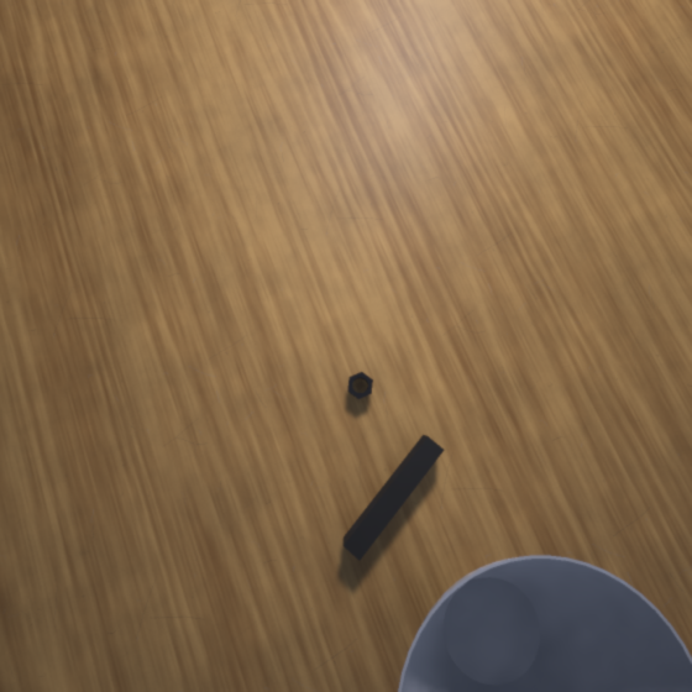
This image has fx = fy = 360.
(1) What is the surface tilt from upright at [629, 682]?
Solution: 28°
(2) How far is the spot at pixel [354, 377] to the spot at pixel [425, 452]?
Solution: 7.9 centimetres
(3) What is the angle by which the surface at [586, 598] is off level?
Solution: 61°
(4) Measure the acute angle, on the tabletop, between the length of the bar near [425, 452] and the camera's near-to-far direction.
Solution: 40°
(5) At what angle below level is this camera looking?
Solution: 81°
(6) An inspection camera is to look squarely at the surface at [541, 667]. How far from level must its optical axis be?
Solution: 31°
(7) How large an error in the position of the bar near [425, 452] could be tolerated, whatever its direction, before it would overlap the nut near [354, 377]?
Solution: 5.3 centimetres
